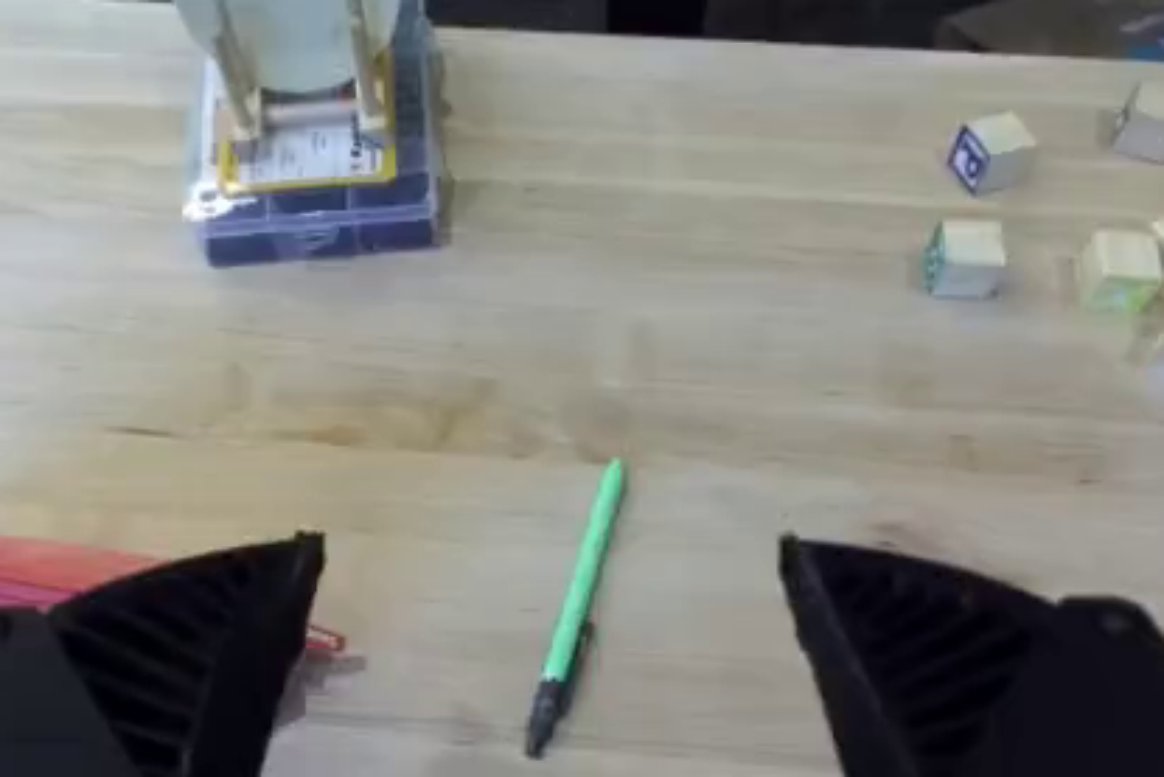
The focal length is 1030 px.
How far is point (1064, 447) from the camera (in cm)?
49.9
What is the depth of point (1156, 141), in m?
0.58
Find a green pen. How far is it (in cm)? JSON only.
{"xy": [576, 607], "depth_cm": 45.4}
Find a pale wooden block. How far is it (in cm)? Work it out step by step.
Position in the image: (994, 141)
Opposite edges: (982, 117), (1001, 185)
Span in pixels = √((1001 − 982)² + (185 − 117)²) = 71 px
Physical span ≈ 3.9 cm
Depth = focal length × physical span / span in pixels = 1030 × 3.9 / 71 = 56.6 cm
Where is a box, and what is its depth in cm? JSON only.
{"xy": [1086, 15], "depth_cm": 181.8}
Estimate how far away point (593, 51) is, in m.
0.65
